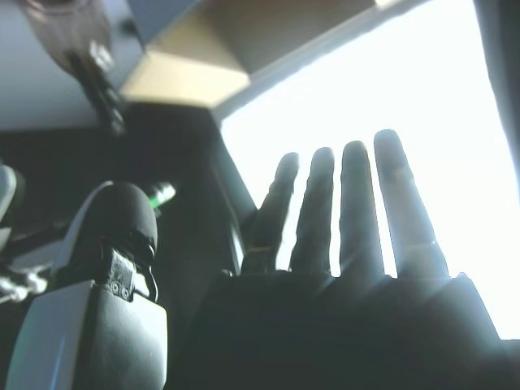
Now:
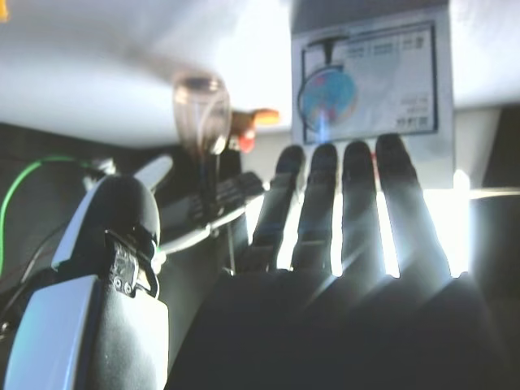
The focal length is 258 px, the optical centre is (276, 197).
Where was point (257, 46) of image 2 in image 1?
out of view
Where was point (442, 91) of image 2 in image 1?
out of view
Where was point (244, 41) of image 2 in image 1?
out of view
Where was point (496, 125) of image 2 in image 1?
out of view
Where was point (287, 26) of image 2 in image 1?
out of view
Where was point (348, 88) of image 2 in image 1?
out of view
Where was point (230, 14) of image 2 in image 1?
out of view
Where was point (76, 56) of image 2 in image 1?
out of view
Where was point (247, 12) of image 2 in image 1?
out of view
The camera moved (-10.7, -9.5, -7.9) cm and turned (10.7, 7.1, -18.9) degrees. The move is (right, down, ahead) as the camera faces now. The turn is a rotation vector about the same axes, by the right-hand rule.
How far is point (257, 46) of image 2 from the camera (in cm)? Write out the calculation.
Match in image 1: out of view, so can't triangulate
Estimated depth ≈ 30.1 cm
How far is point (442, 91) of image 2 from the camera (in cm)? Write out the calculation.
Match in image 1: out of view, so can't triangulate
Estimated depth ≈ 24.0 cm
